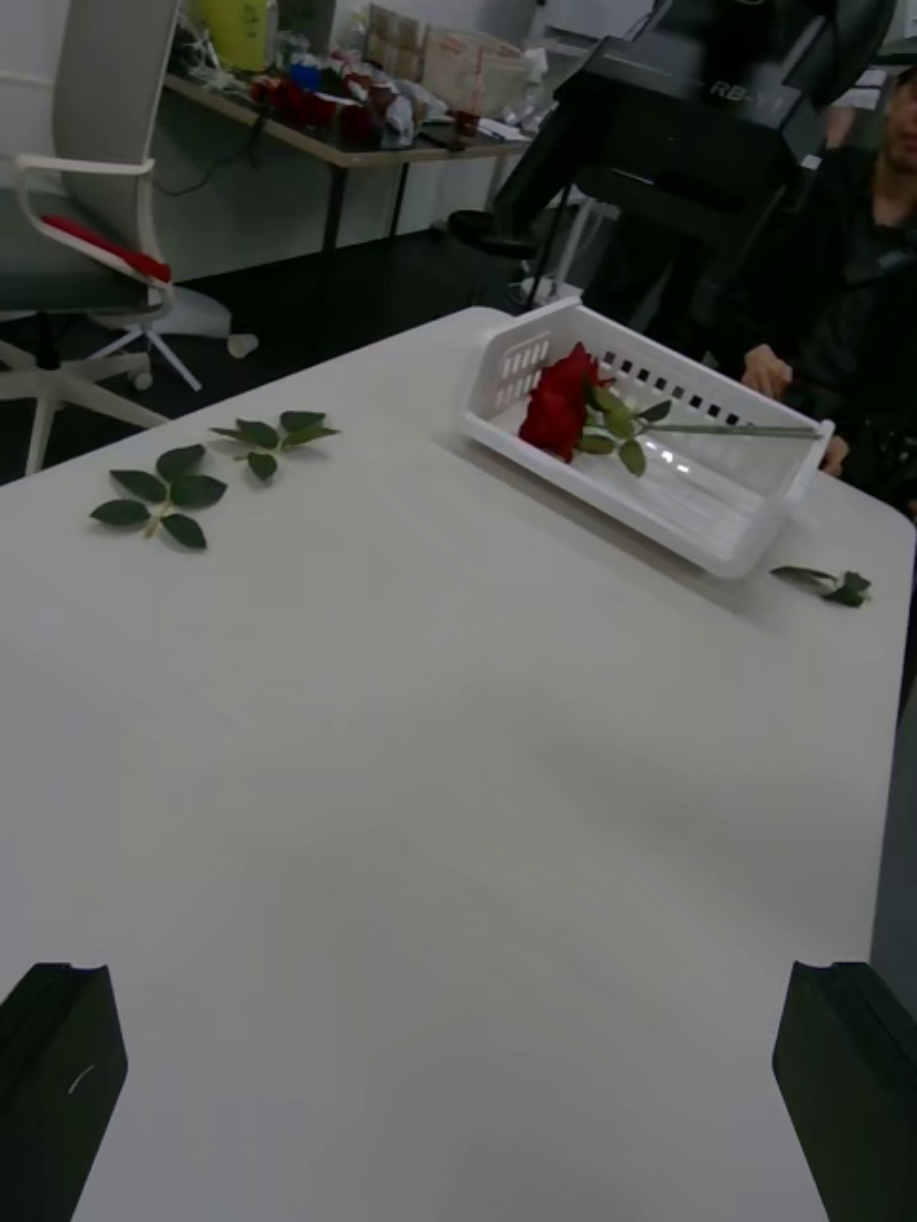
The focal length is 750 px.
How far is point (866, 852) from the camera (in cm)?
56.0
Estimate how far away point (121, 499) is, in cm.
63.3
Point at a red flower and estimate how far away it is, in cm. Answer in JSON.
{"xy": [562, 400], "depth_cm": 82.3}
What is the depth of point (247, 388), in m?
2.275
